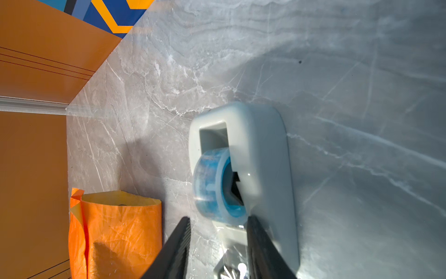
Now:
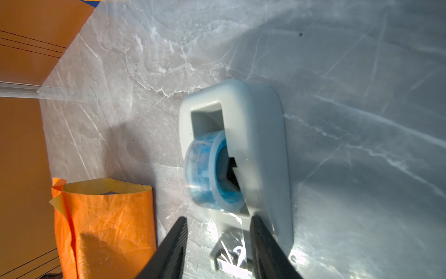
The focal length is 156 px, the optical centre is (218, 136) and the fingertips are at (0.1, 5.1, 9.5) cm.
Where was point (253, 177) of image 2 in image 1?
[255, 190]
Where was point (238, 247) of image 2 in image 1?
[242, 264]
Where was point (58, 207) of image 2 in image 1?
[76, 215]
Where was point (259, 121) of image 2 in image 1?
[261, 139]
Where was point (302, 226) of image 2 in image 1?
[308, 247]
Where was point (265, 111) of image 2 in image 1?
[267, 130]
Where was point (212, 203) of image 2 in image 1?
[218, 215]
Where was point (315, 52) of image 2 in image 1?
[314, 78]
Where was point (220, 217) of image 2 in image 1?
[225, 231]
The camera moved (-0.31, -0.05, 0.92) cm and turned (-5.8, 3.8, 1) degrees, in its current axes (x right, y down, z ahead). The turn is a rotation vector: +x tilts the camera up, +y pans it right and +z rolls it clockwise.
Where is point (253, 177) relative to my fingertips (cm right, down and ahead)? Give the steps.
In image 1: (255, 190)
Lens distortion: small
Corrected for the turn = (255, 190) rotated by (5.8, -3.8, -1) degrees = (244, 172)
Disparity in x = 244 - 253 = -9 px, too small to triangulate
Depth: about 8.2 cm
Right of the camera = (x - centre x) * depth / focal length = (253 - 218) * 8.2 / 156 = 1.8 cm
Down from the camera = (y - centre y) * depth / focal length = (177 - 136) * 8.2 / 156 = 2.2 cm
Offset = (right, down, depth) - fingertips = (1.8, 2.2, 8.2) - (0.1, 5.1, 9.5) = (1.7, -2.9, -1.3) cm
Between the fingers? no
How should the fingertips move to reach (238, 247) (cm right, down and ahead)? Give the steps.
In image 1: (242, 264)
Lens distortion: small
Corrected for the turn = (242, 264) rotated by (5.8, -3.8, -1) degrees = (232, 238)
Disparity in y = 238 - 247 = -9 px, too small to triangulate
Depth: about 10.2 cm
Right of the camera: about 1.3 cm
Down from the camera: about 6.8 cm
Offset = (right, down, depth) - fingertips = (1.3, 6.8, 10.2) - (0.1, 5.1, 9.5) = (1.2, 1.7, 0.7) cm
Between the fingers? no
